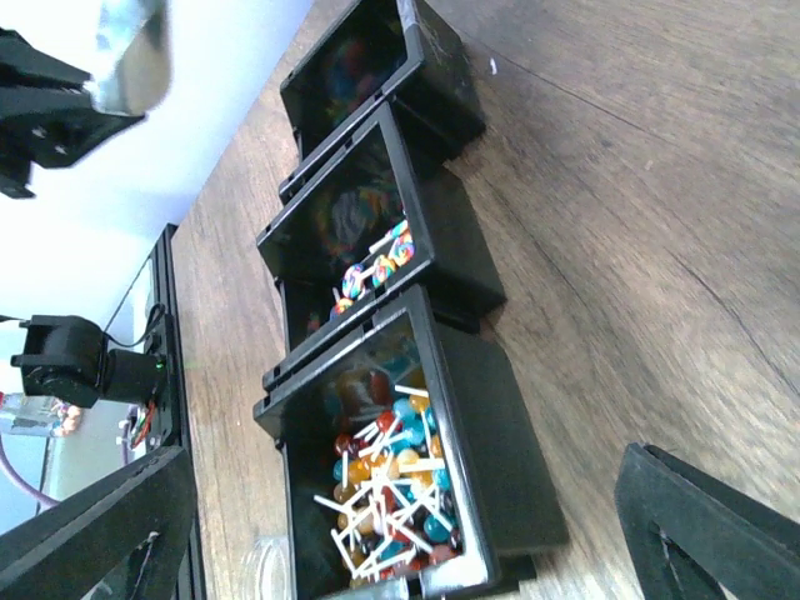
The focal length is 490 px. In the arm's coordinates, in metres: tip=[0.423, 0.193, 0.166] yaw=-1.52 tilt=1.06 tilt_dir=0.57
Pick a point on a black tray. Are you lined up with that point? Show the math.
Black tray: at (409, 56)
Going straight down, the gripper lands at: (656, 498)
Offset right in the image ~ -0.061 m
Offset up in the image ~ 0.231 m
Image right, in the arm's axes = (cos(yaw), sin(yaw)) = (cos(-1.52), sin(-1.52)) = (0.051, -0.999)
Image up, in the arm's axes = (-sin(yaw), cos(yaw)) = (0.999, 0.051)
Move = offset right * image right + offset up * image up = -0.061 * (0.051, -0.999) + 0.231 * (0.999, 0.051) = (0.228, 0.073) m
Target = tip + move = (0.423, 0.193) + (0.228, 0.073) = (0.651, 0.266) m
Length of the move = sqrt(0.228**2 + 0.073**2) = 0.239 m
Lined up (within 0.02 m)? 0.239 >= 0.02, so no
